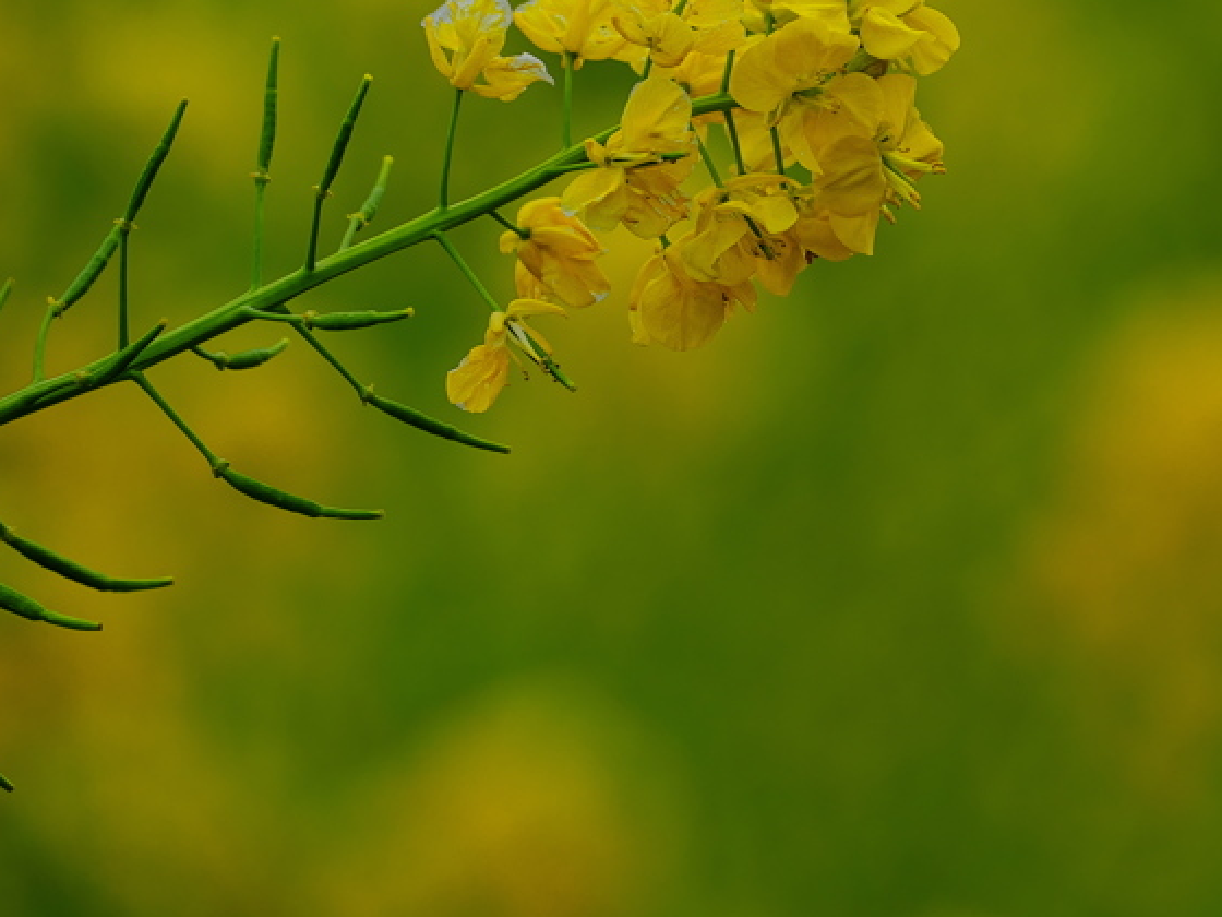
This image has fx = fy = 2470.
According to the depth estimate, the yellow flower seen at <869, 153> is 23.5cm from the camera.
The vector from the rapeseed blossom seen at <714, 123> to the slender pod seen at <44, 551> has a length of 7.5cm.
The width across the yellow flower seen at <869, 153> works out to 1.7cm.
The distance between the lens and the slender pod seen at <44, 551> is 22.2cm.
